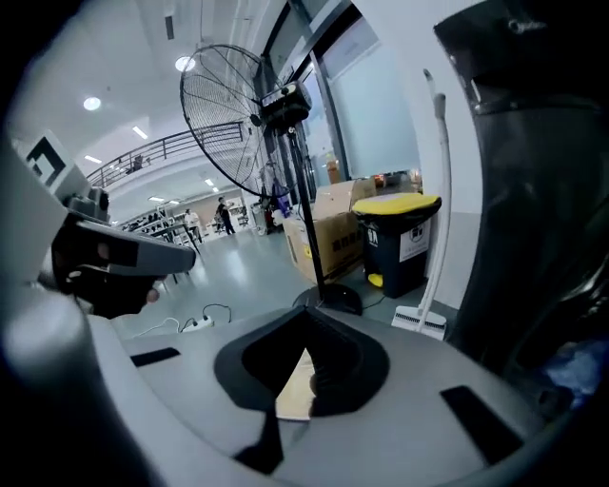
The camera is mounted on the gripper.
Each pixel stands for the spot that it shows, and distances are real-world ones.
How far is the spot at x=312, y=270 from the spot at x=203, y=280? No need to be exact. About 141 centimeters
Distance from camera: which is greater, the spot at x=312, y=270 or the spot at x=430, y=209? The spot at x=312, y=270
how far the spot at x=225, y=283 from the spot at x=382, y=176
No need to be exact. About 190 centimeters
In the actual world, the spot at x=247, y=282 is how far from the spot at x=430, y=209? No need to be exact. About 148 centimeters
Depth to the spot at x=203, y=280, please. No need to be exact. About 147 centimeters
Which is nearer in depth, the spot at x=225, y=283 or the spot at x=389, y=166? The spot at x=389, y=166
